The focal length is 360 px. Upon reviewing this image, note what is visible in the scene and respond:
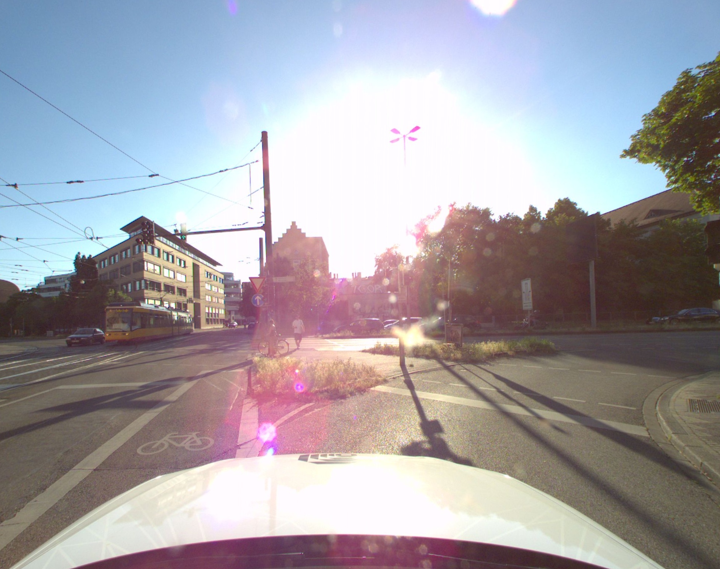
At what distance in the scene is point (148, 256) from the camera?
65.9 meters

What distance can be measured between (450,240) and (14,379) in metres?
59.0

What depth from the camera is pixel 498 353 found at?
13.7m

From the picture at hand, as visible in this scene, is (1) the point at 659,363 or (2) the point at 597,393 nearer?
(2) the point at 597,393

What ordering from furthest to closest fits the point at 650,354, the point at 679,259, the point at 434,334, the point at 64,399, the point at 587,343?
the point at 679,259
the point at 434,334
the point at 587,343
the point at 650,354
the point at 64,399

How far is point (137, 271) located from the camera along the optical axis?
214 ft

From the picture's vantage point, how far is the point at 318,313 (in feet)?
139

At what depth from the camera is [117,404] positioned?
20.2 feet

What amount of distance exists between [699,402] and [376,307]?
46487mm

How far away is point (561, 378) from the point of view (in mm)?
9210

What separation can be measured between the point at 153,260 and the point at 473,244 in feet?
196

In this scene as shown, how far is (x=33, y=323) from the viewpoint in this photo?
6128 centimetres

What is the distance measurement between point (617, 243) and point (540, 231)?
702 cm

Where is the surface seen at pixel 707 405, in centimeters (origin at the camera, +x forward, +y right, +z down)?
(633, 560, 198)

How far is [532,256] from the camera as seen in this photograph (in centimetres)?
4166

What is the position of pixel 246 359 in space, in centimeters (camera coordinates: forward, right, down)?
(1421, -475, 306)

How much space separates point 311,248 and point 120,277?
134 feet

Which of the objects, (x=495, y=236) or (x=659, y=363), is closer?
(x=659, y=363)

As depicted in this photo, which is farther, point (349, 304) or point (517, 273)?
point (349, 304)

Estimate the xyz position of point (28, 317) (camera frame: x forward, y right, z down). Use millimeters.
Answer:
(53724, -55200, 5183)

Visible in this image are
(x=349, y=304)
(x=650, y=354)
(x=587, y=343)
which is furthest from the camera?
(x=349, y=304)

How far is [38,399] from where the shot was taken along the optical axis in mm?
6512

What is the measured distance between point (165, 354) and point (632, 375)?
18165mm
